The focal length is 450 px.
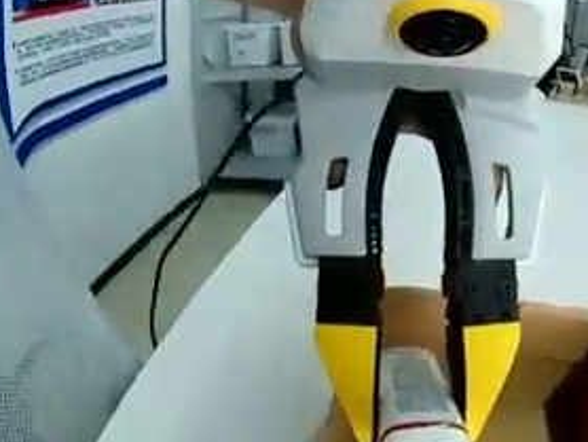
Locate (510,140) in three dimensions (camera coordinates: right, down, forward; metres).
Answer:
(0.074, -0.030, 0.143)

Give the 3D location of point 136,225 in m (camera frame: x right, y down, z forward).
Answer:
(-0.771, 0.000, 2.077)

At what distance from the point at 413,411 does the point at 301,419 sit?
17.4 cm

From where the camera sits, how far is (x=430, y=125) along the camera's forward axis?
0.167 meters

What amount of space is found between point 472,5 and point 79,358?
13.31 inches

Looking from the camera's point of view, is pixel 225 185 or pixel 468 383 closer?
pixel 468 383

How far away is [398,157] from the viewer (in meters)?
0.755

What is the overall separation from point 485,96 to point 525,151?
0.97 inches

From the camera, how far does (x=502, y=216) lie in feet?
0.466

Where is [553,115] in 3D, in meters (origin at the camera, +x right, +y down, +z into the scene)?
(0.726, -0.334, 1.122)

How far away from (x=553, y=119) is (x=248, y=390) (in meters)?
1.127

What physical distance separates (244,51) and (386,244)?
208.3 centimetres

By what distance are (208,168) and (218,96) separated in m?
0.419

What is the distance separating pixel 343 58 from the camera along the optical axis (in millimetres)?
131

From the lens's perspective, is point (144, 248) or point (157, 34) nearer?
point (157, 34)

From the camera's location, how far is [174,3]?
1986mm

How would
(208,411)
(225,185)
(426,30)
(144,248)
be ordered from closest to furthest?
(426,30) < (208,411) < (144,248) < (225,185)

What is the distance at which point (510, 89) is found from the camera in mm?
137

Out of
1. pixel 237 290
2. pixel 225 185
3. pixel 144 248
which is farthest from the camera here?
pixel 225 185

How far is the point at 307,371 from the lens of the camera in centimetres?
33.1

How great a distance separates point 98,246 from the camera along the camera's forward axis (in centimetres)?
184.3

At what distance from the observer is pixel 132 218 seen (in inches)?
80.40

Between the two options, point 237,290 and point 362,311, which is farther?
point 237,290
